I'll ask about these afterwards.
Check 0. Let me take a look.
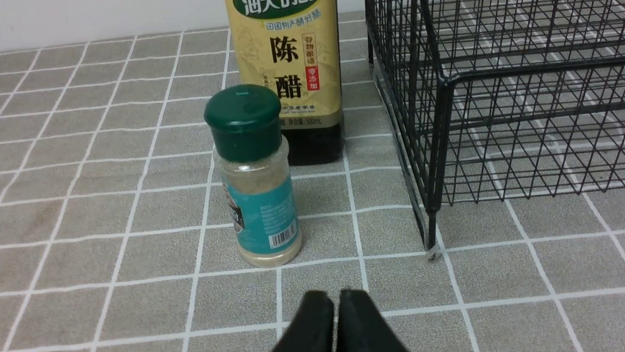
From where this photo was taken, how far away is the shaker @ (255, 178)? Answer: The camera sees the shaker @ (255, 178) at a depth of 257mm.
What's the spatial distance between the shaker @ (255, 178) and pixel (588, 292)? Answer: Measured point to point, the shaker @ (255, 178) and pixel (588, 292) are 180mm apart.
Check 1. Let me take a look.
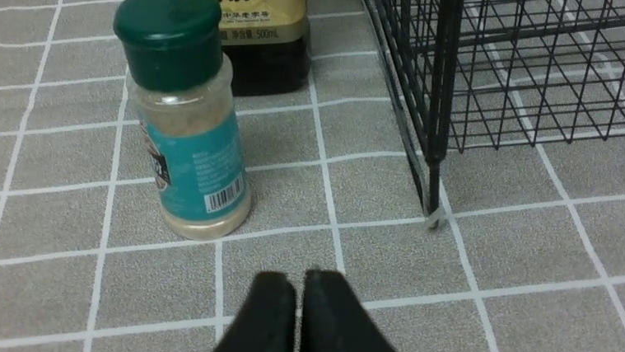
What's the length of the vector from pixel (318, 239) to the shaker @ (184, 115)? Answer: Going straight from pixel (318, 239) to the shaker @ (184, 115) covers 80mm.
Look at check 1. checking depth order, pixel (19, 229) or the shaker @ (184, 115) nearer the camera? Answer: Between pixel (19, 229) and the shaker @ (184, 115), the lens is nearest to the shaker @ (184, 115).
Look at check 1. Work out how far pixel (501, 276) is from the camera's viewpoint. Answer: The depth of pixel (501, 276) is 283mm.
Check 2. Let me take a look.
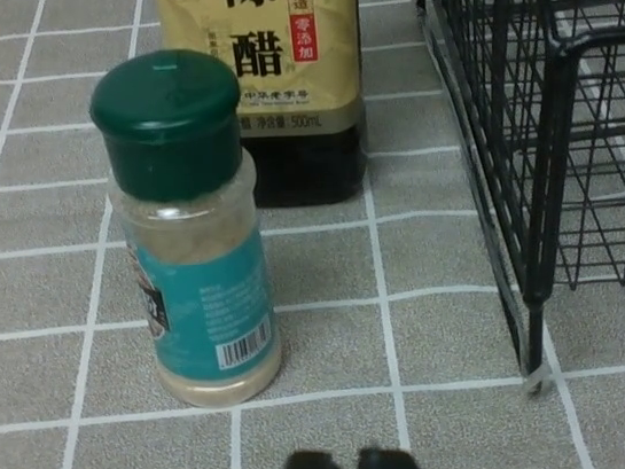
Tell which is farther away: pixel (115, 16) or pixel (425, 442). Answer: For pixel (115, 16) versus pixel (425, 442), the deeper object is pixel (115, 16).
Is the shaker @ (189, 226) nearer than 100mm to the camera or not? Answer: no
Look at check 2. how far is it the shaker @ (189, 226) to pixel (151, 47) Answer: Pixel (151, 47) lies at a distance from the shaker @ (189, 226) of about 232mm.
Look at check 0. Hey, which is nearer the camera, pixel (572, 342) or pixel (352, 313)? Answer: Looking at pixel (572, 342) and pixel (352, 313), what sits nearer the lens is pixel (352, 313).
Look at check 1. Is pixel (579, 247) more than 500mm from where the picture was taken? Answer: no
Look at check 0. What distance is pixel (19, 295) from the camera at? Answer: Seen from the camera, pixel (19, 295) lies at a depth of 303mm.
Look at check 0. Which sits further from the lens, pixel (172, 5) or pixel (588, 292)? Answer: Looking at pixel (588, 292) and pixel (172, 5), the one further back is pixel (172, 5).
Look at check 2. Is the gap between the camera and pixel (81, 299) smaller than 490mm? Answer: yes
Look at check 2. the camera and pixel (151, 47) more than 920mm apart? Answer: no
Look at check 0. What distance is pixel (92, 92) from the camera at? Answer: Pixel (92, 92) sits 478mm from the camera.
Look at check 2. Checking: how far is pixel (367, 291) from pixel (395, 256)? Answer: Between pixel (367, 291) and pixel (395, 256), the distance is 19mm.
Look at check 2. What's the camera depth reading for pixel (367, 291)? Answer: From the lens, pixel (367, 291) is about 334mm away.
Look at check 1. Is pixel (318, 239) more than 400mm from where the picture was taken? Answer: no
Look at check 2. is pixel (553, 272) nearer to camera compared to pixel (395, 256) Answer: yes
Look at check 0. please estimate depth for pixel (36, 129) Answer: From where the picture was taken, pixel (36, 129) is about 440mm away.
